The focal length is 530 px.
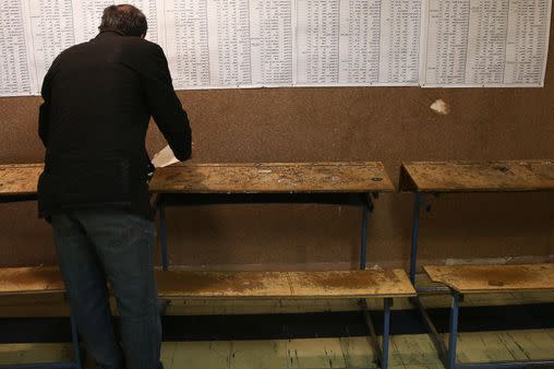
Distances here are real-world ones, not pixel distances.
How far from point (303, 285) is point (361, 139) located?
119 centimetres

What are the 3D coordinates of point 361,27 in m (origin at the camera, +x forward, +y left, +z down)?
(3.15, -0.51, -0.94)

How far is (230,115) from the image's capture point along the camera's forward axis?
3.27 m

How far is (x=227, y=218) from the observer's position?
348 cm

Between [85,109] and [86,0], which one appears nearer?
[85,109]

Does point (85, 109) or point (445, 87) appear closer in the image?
point (85, 109)

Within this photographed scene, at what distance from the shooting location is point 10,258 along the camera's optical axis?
3539 millimetres

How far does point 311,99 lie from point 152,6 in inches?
43.1

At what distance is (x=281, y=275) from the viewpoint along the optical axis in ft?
8.61

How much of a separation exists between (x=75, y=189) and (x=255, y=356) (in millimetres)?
1295

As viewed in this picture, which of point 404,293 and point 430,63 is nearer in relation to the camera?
point 404,293

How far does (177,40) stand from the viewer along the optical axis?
3134 millimetres

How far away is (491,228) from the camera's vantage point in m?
3.57

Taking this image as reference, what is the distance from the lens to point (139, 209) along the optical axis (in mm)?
2072

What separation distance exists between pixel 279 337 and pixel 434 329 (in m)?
0.83

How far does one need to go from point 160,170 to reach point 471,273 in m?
1.69

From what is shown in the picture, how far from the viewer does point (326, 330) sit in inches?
117

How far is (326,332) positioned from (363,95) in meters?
1.41

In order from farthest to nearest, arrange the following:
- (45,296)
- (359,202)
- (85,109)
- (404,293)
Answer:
(45,296)
(359,202)
(404,293)
(85,109)

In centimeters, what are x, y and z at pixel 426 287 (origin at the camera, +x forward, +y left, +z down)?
(335, -93, 64)

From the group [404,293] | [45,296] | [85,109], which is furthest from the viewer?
[45,296]

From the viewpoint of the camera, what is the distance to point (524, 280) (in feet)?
8.37

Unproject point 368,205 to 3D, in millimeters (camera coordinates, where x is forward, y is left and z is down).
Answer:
(2795, -475, 108)
